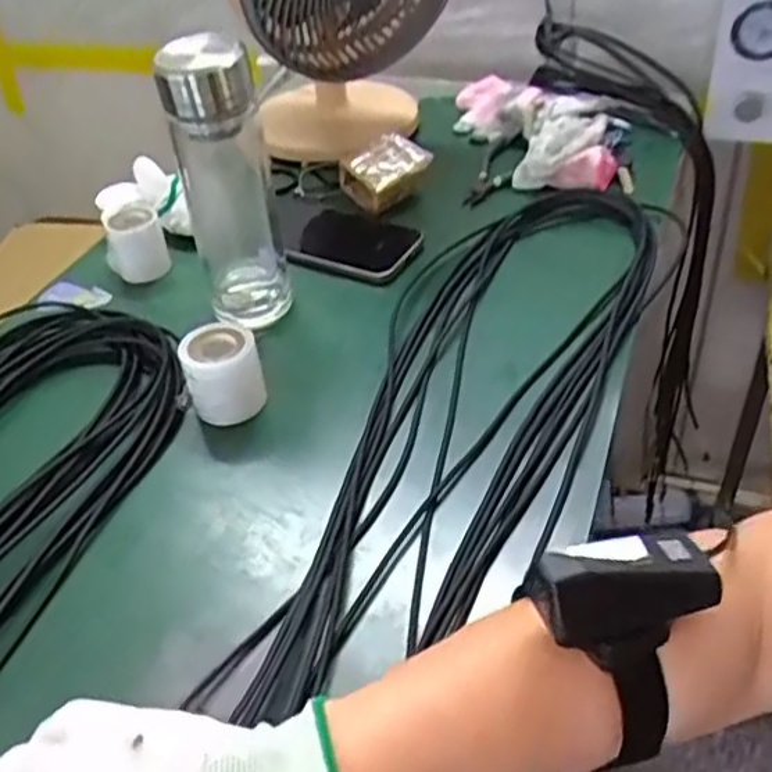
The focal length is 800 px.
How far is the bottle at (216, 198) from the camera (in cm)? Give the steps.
Edge pixels: (193, 34), (256, 329)
True span ≈ 22.5 cm
Span in the image = √((256 − 193)² + (329 − 34)²) = 302 px
Depth = focal length × true span ÷ span in the image = 800 × 22.5 ÷ 302 = 59.6 cm
